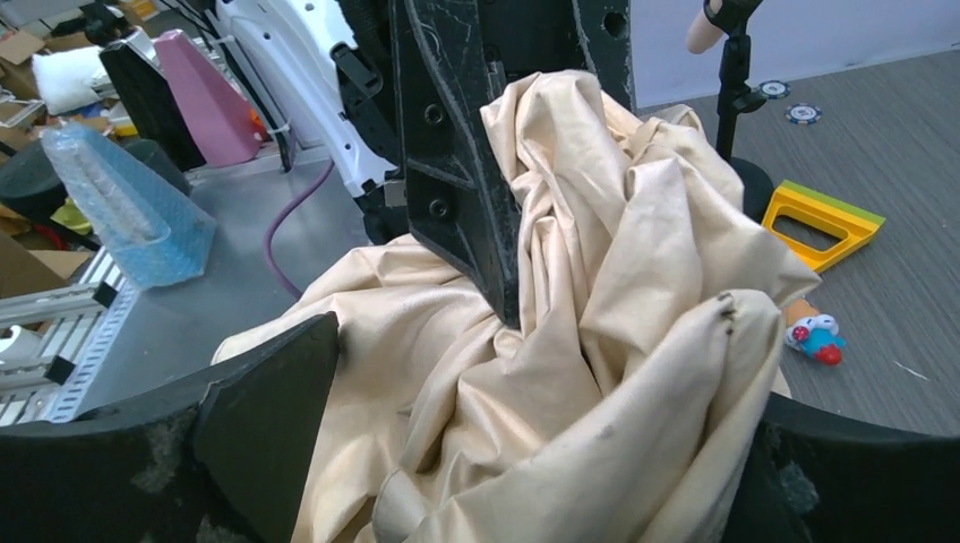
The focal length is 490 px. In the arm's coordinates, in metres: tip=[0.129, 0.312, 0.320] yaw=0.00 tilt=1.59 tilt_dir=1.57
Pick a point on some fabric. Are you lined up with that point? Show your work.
Fabric: pixel (589, 339)
Going straight down, the gripper lands at: (472, 328)
Offset right in the image ≈ 0.031 m
Offset up in the image ≈ -0.039 m
Image right, in the arm's axes = (cos(yaw), sin(yaw)) = (cos(0.00), sin(0.00)) = (1.000, 0.000)
Image up, in the arm's axes = (-sin(yaw), cos(yaw)) = (0.000, 1.000)
Move = offset right × image right + offset up × image up = 0.031 × (1.000, 0.000) + (-0.039) × (0.000, 1.000) = (0.031, -0.039) m
Goal = tip + move = (0.129, 0.312) + (0.031, -0.039) = (0.160, 0.273) m
Distance to move = √(0.031² + (-0.039)²) = 0.050 m
Lined up (within 0.02 m)? 0.050 ≥ 0.02, so no
